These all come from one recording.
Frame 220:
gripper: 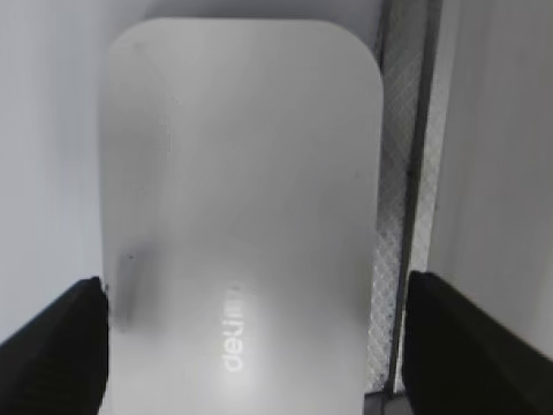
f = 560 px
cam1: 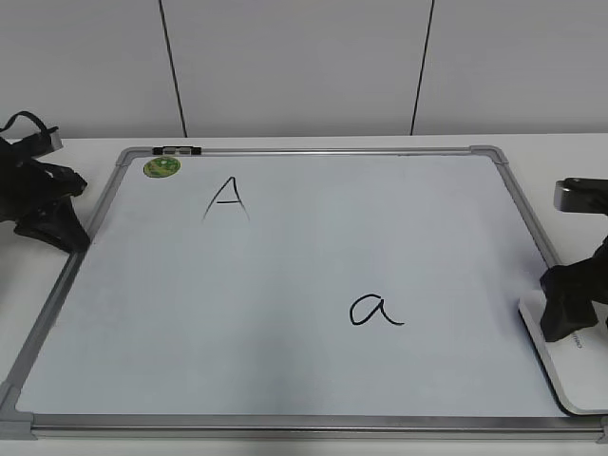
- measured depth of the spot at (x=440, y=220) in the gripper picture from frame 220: 16.5 cm
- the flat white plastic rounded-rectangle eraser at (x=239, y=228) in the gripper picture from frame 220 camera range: 12.3 cm
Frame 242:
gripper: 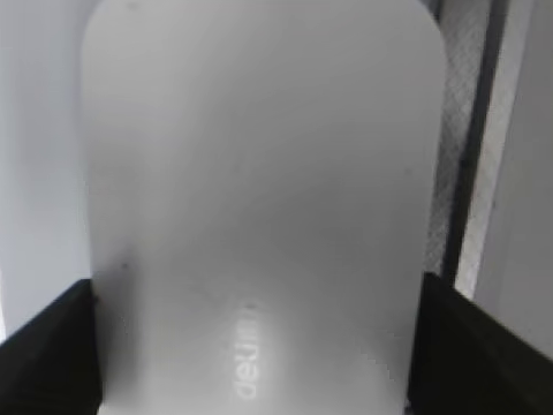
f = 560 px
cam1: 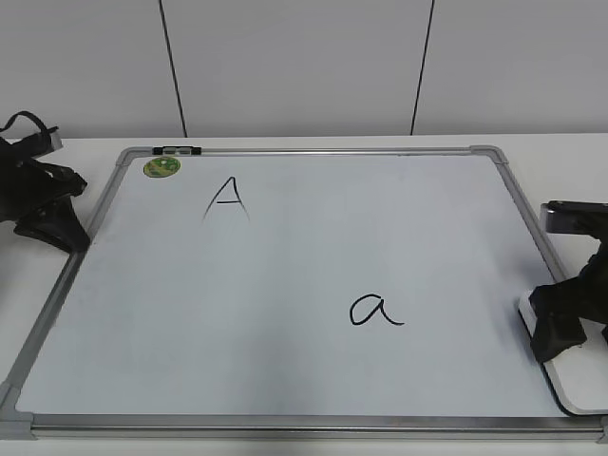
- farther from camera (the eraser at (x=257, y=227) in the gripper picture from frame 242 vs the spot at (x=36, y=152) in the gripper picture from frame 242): the spot at (x=36, y=152) in the gripper picture from frame 242
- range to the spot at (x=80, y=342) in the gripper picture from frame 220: 10.1 cm
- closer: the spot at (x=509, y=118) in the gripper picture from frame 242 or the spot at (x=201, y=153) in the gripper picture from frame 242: the spot at (x=201, y=153) in the gripper picture from frame 242
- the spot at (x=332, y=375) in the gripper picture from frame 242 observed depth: 10.8 cm
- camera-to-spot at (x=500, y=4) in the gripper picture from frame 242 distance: 12.0 cm
